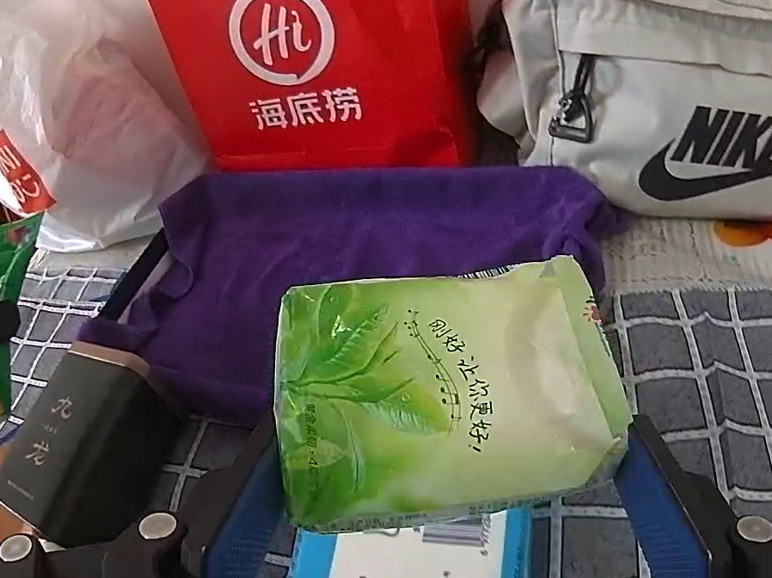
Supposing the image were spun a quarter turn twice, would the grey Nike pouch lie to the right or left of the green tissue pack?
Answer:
Left
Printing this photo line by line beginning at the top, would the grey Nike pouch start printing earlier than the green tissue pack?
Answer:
Yes
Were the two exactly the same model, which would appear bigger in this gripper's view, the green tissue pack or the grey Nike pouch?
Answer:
The green tissue pack
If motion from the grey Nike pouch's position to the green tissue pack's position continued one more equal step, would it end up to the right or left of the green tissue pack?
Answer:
Left
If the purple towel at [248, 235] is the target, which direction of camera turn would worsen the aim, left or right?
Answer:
Right
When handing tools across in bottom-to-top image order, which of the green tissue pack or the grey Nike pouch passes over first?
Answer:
The green tissue pack
